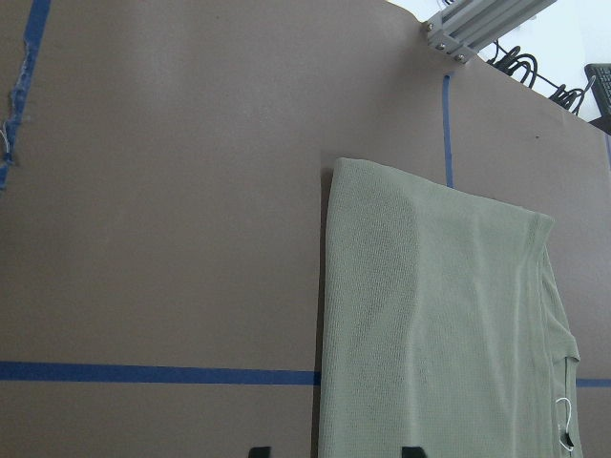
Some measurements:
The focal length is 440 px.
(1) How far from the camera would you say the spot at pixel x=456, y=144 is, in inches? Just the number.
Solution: 20.0
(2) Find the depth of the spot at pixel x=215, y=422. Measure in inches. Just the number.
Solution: 11.6
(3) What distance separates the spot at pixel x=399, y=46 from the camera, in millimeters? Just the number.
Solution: 492
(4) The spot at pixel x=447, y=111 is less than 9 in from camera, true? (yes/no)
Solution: No.
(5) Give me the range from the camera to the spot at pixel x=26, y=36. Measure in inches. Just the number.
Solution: 11.2
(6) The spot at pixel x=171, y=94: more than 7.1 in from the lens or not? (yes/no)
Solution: Yes.
